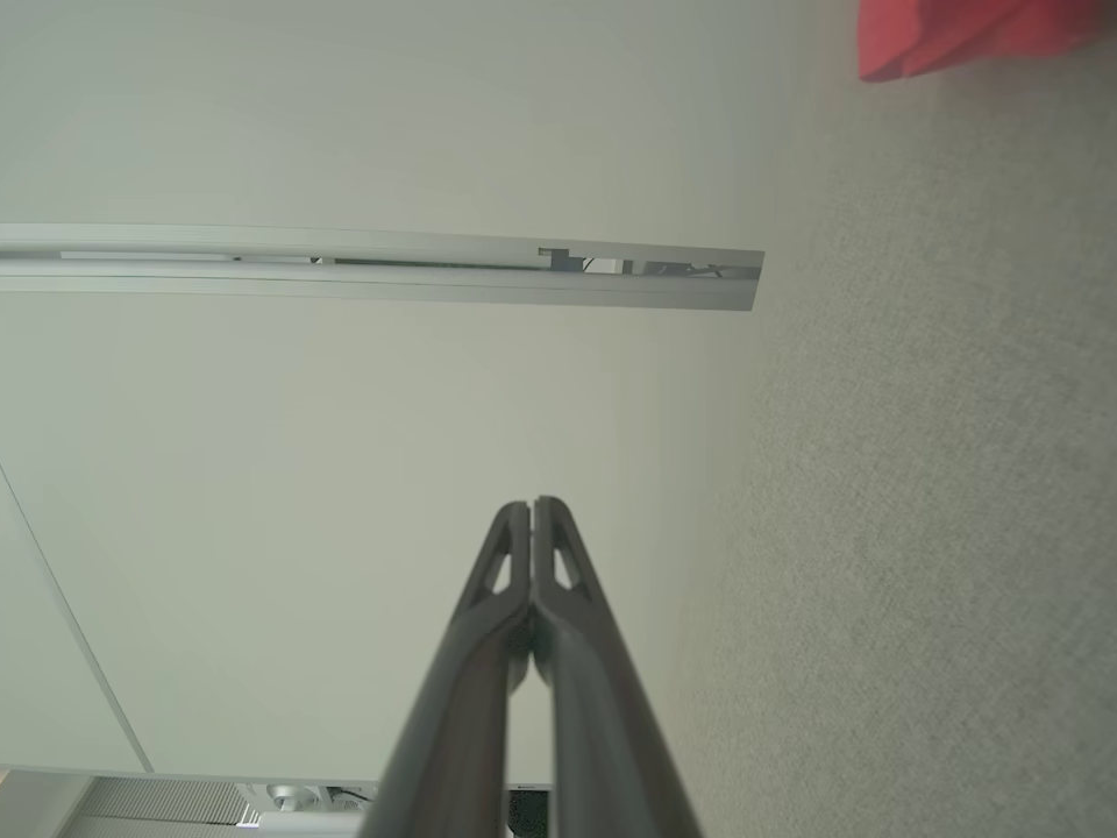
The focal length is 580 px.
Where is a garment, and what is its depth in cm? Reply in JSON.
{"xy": [959, 35], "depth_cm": 13.8}
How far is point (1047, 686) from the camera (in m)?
0.14
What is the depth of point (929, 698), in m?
0.18
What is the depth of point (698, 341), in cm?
69.6
